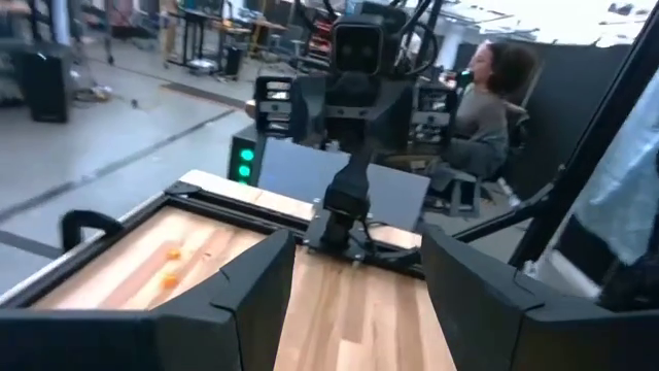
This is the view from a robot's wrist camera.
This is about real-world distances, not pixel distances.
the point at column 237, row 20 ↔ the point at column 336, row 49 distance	5.8 metres
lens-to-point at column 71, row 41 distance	3.6 metres
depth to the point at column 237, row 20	5.3 metres
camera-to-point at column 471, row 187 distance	1.9 metres
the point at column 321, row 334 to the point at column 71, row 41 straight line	4.6 metres
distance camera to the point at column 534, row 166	3.3 metres
